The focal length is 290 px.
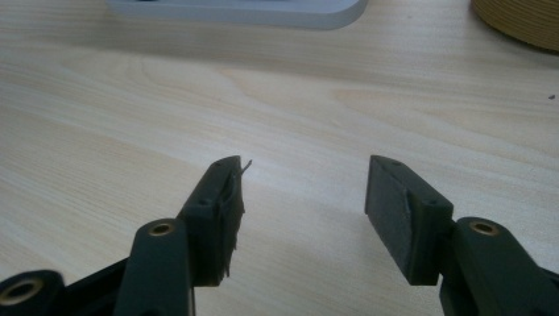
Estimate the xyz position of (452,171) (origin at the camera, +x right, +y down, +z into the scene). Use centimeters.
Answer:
(7.9, 0.6, 12.9)

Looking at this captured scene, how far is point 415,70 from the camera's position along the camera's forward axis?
0.508 ft

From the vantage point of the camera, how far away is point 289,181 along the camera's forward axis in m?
0.148

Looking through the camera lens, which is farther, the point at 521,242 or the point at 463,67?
the point at 463,67

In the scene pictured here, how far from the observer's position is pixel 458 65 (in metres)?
0.149

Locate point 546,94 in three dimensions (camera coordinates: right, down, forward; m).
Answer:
(0.123, -0.029, 0.131)

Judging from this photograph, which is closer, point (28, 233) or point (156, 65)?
point (28, 233)

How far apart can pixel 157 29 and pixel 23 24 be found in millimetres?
184

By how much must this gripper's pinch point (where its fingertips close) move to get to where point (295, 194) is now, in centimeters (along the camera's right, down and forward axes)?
(0.0, 1.2, 3.2)

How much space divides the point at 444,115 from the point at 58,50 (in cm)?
31.7

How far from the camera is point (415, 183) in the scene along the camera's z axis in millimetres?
79

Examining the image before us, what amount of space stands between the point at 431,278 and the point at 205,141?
0.450ft

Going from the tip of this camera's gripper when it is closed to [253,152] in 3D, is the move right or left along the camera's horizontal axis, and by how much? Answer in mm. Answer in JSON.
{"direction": "left", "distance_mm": 23}

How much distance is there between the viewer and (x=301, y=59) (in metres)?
0.180

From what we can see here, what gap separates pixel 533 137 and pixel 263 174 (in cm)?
12.5

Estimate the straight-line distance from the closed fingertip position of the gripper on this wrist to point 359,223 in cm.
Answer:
4.1

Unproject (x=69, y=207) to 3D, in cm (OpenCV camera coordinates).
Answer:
(-13.2, 3.1, 18.0)

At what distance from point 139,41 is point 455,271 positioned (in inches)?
10.22

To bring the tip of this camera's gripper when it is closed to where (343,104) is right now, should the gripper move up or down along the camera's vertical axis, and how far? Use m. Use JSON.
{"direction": "up", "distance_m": 0.036}

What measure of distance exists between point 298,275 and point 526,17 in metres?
0.164

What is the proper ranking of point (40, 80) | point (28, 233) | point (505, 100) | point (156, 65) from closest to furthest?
point (505, 100) < point (28, 233) < point (156, 65) < point (40, 80)

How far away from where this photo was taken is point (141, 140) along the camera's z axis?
0.615ft

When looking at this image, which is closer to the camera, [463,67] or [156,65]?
[463,67]

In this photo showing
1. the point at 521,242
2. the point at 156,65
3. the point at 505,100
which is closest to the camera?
the point at 521,242

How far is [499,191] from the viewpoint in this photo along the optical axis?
0.395 feet

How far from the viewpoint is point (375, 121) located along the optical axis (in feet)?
0.491

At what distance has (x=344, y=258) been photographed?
4.97 inches
